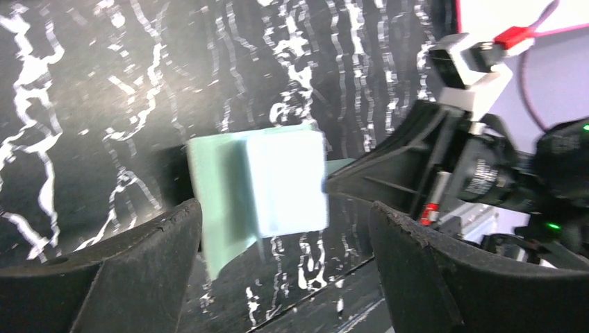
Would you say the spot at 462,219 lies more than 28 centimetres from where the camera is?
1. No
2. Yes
2.
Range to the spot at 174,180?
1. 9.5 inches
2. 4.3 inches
1.
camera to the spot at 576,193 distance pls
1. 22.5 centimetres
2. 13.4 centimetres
1.
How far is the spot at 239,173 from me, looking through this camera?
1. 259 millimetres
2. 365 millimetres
1.
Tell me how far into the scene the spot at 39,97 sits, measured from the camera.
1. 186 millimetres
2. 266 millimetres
1.
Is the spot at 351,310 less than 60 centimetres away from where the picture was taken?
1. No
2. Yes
2.
